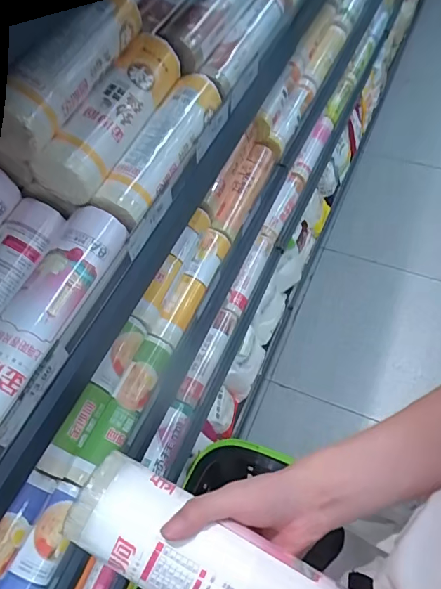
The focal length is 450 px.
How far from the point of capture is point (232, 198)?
2.878 feet

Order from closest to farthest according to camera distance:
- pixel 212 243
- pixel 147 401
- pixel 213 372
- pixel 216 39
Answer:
pixel 216 39 < pixel 147 401 < pixel 212 243 < pixel 213 372

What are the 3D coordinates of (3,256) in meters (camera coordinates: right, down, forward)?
(-0.222, -0.038, 0.459)

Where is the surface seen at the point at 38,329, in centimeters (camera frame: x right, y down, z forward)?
(-16.7, 3.2, 41.1)

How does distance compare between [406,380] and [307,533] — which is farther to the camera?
[406,380]

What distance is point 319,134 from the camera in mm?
1371

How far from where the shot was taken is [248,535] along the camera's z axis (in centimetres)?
33.2

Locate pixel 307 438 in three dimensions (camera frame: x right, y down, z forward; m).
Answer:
(0.293, 0.486, 1.519)

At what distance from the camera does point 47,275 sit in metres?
0.43

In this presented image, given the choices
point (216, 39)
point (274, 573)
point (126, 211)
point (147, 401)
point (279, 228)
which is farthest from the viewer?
point (279, 228)

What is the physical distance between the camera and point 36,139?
0.43 m

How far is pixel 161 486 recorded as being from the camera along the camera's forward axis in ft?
1.12

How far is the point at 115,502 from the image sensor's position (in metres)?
0.32

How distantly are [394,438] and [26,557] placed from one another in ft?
1.60

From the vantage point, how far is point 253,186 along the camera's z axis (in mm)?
894

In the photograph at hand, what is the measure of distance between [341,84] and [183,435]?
45.74 inches

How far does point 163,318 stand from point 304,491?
1.421 ft

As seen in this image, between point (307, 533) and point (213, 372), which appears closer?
point (307, 533)

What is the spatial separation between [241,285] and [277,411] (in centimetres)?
59.8

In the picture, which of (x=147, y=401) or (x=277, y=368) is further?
(x=277, y=368)

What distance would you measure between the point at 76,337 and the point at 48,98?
9.33 inches

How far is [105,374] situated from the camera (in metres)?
0.65

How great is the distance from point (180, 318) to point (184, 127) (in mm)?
319
